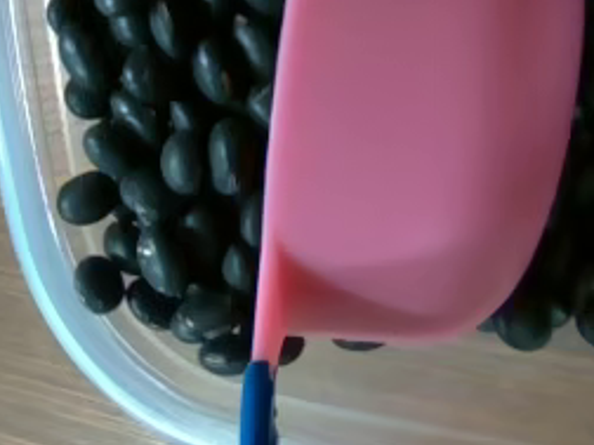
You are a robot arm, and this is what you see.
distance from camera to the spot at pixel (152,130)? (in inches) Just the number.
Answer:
5.7
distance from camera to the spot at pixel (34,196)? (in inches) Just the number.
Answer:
8.6
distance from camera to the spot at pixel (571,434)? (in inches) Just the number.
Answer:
6.6
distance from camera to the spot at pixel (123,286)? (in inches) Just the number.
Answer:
6.4
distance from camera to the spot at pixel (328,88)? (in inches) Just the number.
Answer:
4.0
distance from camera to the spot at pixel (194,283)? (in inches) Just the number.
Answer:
5.8
